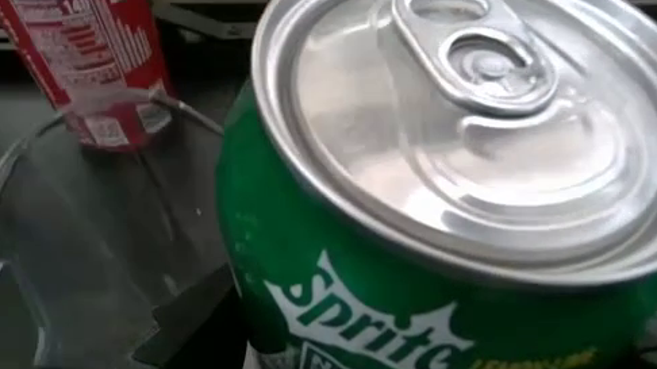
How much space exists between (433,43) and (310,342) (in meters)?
0.048

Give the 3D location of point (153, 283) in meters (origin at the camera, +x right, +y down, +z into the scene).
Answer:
(-0.083, 0.047, 0.205)

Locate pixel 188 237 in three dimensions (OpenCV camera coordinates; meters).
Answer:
(-0.071, 0.027, 0.222)

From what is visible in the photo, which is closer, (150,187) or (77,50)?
(77,50)

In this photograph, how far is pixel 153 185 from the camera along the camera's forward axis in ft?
0.795

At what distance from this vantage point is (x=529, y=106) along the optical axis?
62 mm

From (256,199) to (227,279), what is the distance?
0.033m

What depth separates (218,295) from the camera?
0.080m

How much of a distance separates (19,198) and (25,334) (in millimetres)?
85

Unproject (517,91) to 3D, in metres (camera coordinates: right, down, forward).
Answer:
(0.027, -0.013, 0.063)

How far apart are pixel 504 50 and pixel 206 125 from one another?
228 millimetres

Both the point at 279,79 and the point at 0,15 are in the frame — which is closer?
the point at 279,79

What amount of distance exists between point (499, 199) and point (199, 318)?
0.050 meters

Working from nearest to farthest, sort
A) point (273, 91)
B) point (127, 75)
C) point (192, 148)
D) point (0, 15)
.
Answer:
point (273, 91) < point (0, 15) < point (127, 75) < point (192, 148)

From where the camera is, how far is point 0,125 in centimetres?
27.1

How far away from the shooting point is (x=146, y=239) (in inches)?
8.66

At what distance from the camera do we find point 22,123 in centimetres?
27.2

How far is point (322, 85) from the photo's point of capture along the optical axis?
2.49 inches

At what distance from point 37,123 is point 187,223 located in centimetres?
13.1

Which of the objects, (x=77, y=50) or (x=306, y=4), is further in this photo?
(x=77, y=50)

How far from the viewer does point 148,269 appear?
8.24 inches

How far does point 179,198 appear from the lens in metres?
0.237

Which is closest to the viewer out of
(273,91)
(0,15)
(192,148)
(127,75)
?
(273,91)
